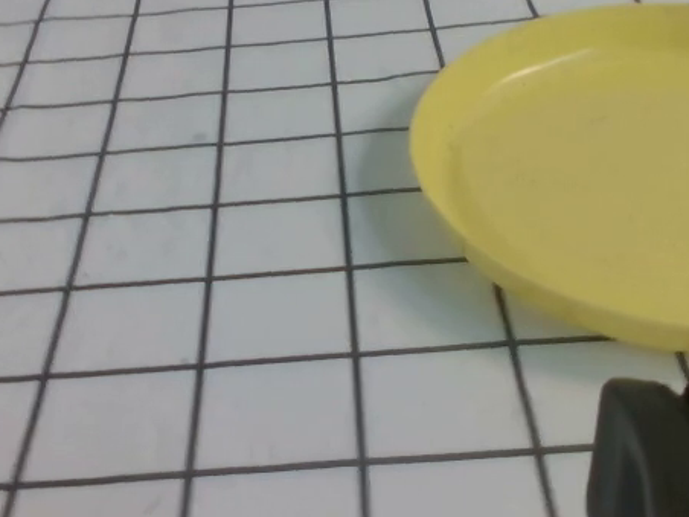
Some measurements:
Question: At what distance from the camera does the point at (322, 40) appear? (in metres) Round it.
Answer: 0.43 m

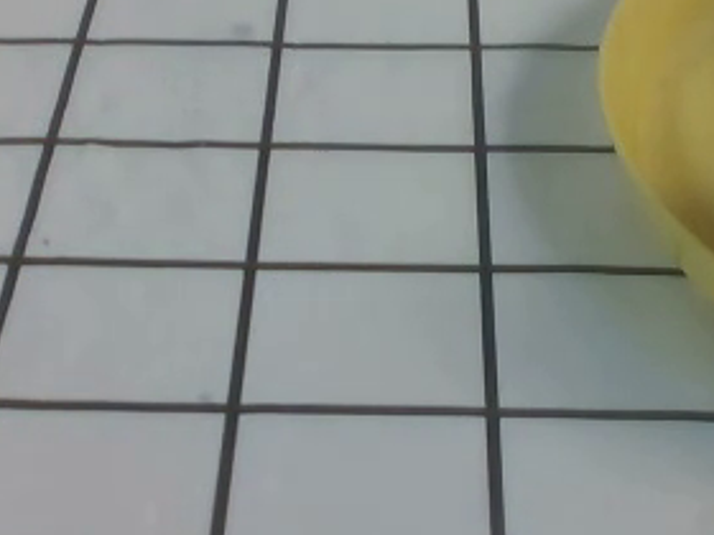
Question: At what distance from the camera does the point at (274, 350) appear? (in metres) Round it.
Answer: 0.30 m

